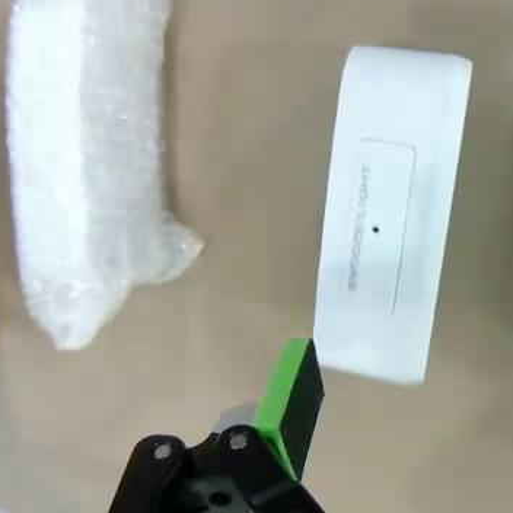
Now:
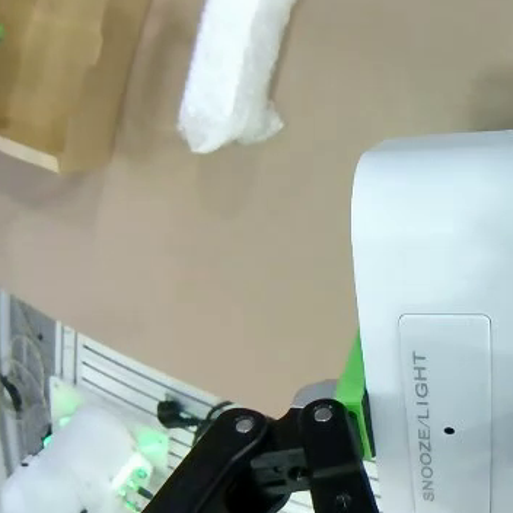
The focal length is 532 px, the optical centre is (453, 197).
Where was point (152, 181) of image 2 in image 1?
[56, 353]
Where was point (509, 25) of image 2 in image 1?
out of view
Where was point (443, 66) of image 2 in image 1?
hidden
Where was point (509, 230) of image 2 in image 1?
moved
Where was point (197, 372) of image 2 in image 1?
out of view
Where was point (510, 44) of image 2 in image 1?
out of view
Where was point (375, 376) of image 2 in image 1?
moved
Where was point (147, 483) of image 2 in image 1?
out of view
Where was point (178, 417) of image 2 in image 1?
out of view
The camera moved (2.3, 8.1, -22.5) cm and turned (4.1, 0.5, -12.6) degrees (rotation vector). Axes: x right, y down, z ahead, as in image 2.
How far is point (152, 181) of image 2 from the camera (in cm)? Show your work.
In image 1: (56, 353)
Lens distortion: too large to triangulate
Depth by eye ≈ 49.7 cm
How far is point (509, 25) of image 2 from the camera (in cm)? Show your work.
In image 1: out of view, so can't triangulate
Depth by eye ≈ 48.3 cm
